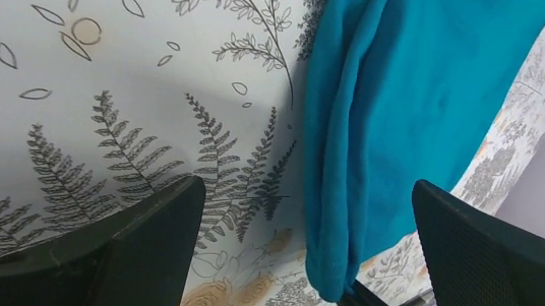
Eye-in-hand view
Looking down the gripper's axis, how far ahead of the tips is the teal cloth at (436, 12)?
around 8.9 centimetres

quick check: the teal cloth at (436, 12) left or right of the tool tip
right

